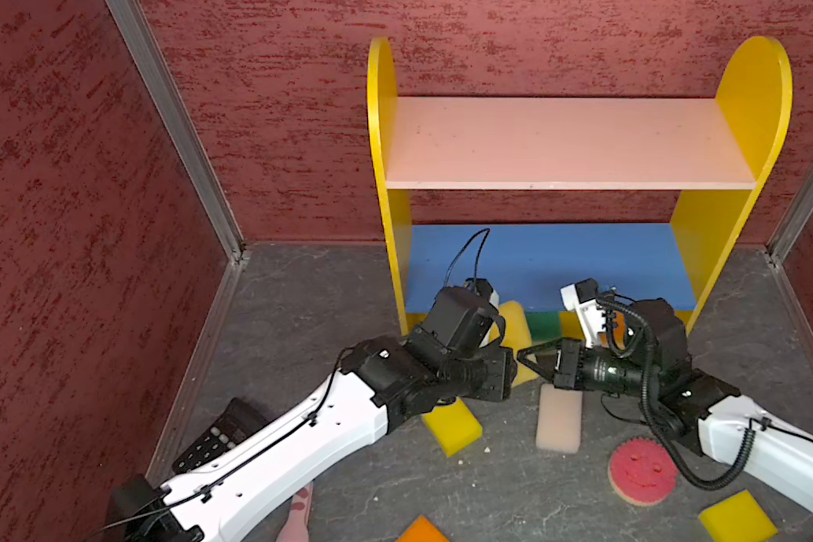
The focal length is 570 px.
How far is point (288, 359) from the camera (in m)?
1.053
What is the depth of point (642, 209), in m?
1.199
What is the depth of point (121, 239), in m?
0.885
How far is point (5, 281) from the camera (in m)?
0.667
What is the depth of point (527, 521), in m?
0.867
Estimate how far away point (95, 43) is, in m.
0.833
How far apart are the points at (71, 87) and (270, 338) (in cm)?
49.9
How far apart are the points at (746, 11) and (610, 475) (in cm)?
75.7
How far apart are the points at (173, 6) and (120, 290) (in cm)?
45.0
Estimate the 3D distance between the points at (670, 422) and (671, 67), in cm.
62.9
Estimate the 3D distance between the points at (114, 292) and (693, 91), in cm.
100.0
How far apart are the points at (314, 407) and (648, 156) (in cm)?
55.9
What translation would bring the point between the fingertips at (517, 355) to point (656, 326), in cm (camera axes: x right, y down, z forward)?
14.5, -4.8, -16.0
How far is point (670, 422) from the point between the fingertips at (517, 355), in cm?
23.7
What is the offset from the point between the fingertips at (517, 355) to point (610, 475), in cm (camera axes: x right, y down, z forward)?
15.4, 20.1, 10.8
